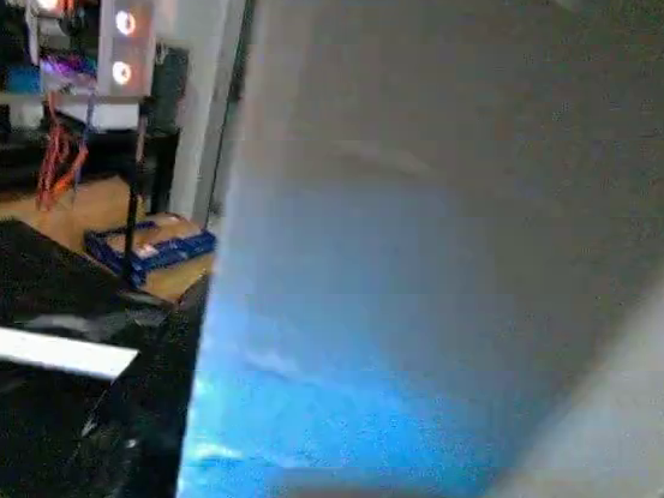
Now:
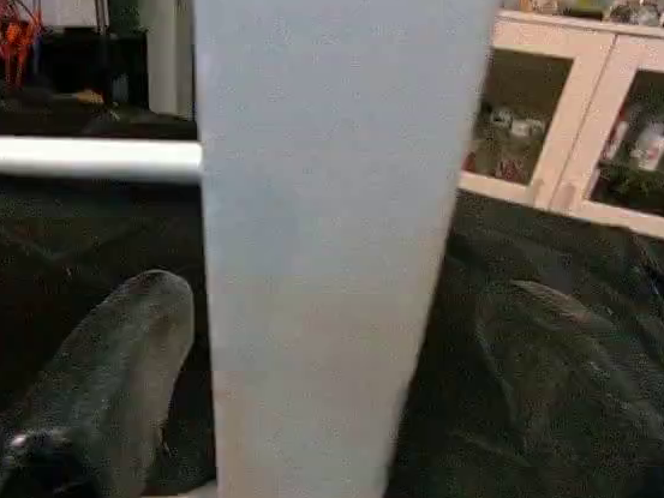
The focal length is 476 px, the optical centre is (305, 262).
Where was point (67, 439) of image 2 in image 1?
on the gripper
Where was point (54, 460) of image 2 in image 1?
on the gripper
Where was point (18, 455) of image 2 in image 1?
on the gripper
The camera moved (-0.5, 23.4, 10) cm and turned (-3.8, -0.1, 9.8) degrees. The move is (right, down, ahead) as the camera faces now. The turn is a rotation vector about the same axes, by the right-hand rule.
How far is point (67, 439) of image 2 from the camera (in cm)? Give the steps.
In image 1: it moves with the camera, so can't triangulate
Estimated depth ≈ 4.6 cm
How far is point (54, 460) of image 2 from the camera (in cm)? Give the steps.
In image 1: it moves with the camera, so can't triangulate
Estimated depth ≈ 4.6 cm
